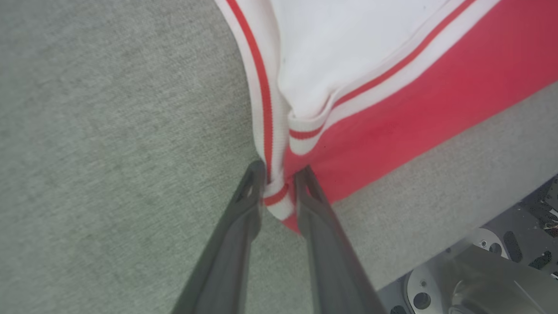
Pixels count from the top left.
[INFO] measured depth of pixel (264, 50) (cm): 10
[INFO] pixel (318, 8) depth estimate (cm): 10
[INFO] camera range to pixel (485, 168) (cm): 12
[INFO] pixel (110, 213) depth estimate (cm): 11
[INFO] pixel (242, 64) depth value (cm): 11
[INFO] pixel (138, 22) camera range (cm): 10
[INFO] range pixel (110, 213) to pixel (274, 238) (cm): 8
